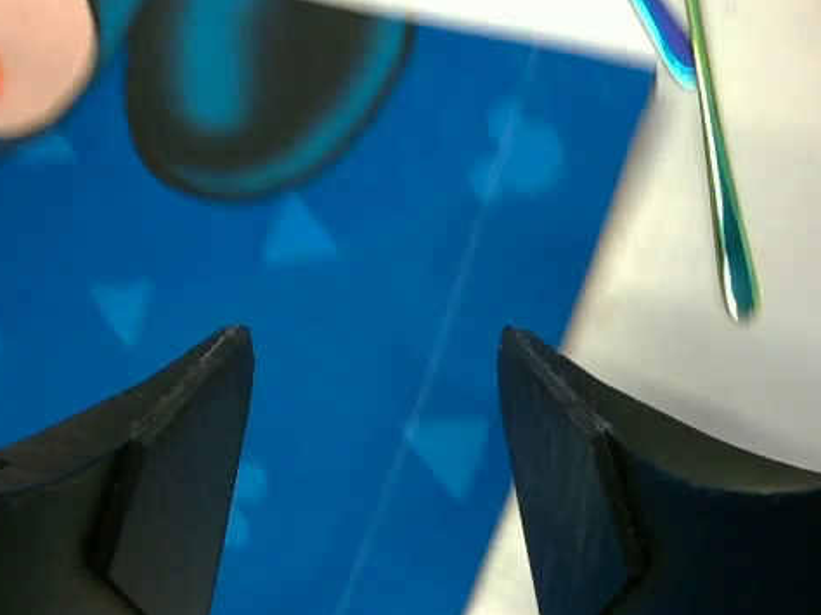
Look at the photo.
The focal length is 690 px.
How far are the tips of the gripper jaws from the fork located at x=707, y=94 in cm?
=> 17.0 cm
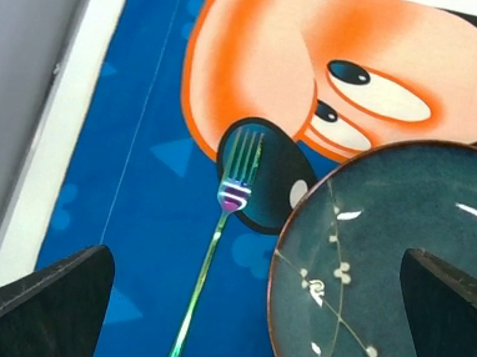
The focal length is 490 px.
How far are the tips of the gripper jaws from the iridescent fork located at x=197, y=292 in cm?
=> 21.0 cm
